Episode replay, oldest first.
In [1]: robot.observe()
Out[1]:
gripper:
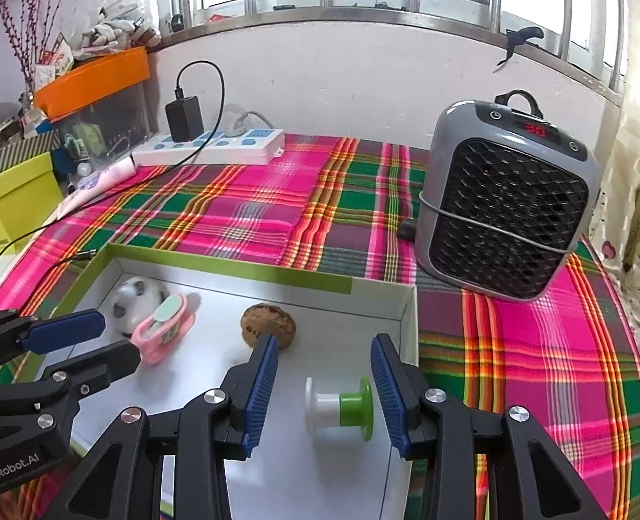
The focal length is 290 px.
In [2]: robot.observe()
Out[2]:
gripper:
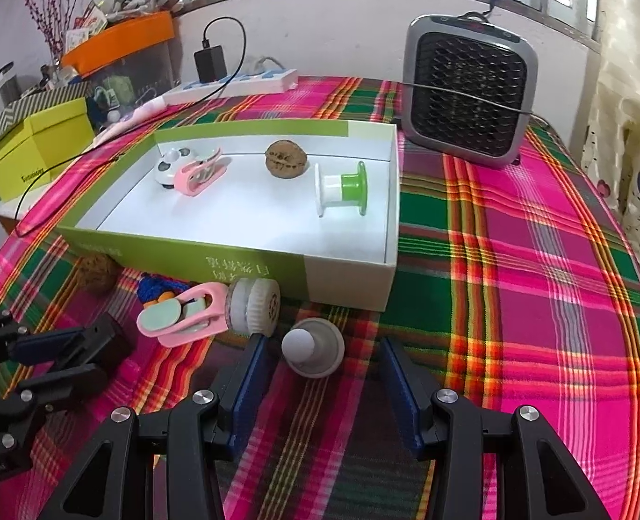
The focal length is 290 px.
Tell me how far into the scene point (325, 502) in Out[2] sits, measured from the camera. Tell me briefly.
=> About 3.2 in.
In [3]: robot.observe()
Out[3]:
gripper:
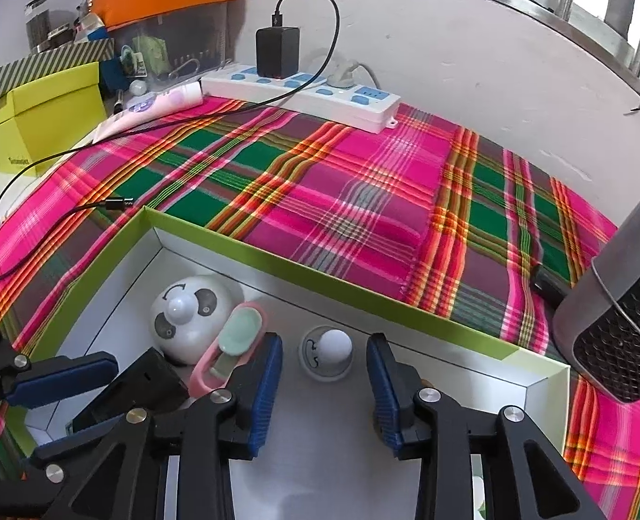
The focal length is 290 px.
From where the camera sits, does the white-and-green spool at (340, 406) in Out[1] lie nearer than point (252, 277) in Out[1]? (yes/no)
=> yes
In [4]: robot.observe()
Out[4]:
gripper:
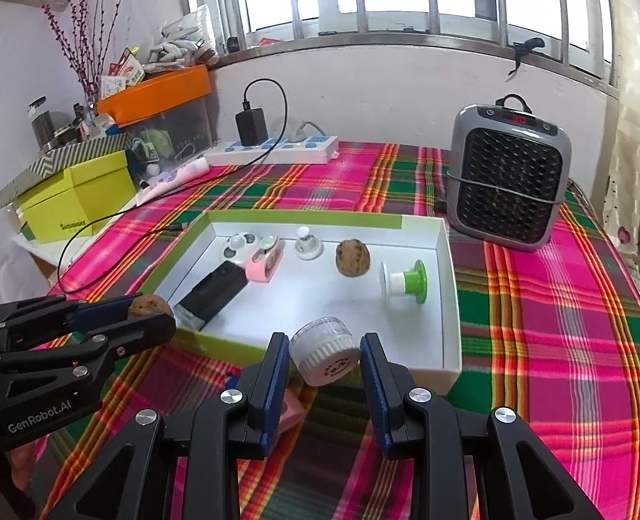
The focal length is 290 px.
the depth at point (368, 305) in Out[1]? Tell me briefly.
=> Somewhere near 7.0 in.
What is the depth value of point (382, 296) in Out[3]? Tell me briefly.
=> Somewhere near 4.4 in.
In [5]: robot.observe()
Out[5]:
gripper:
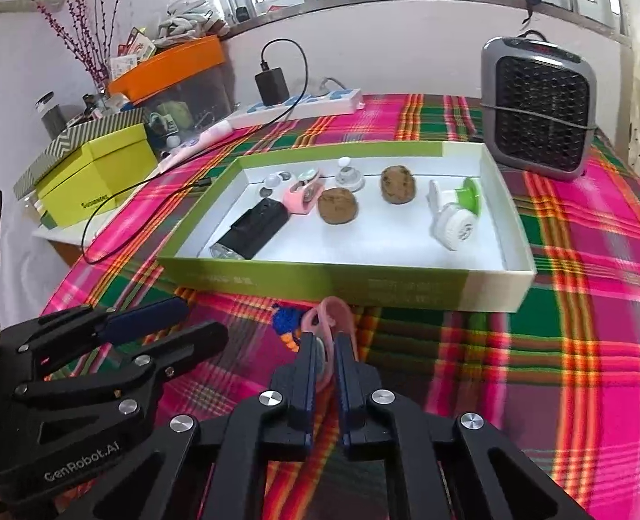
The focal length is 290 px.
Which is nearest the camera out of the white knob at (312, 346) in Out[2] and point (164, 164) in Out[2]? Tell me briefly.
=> The white knob at (312, 346) in Out[2] is closest.
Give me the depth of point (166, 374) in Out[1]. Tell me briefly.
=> Point (166, 374) in Out[1] sits about 6.0 in away.
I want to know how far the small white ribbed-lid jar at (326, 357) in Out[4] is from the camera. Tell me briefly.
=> It's 4.0 in away.
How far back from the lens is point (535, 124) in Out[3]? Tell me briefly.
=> It's roughly 11.6 in from the lens.
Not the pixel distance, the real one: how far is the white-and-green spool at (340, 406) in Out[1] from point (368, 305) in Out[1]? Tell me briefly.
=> They're about 2.8 in apart.
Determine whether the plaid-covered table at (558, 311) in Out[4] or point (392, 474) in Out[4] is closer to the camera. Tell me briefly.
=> Point (392, 474) in Out[4], it seems.
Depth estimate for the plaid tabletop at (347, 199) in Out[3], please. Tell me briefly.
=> Depth: 7.9 in.
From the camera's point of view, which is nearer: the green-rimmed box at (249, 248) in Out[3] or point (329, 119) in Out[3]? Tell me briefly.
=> The green-rimmed box at (249, 248) in Out[3] is closer to the camera.
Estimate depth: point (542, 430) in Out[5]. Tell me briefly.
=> 3.5 in, roughly.
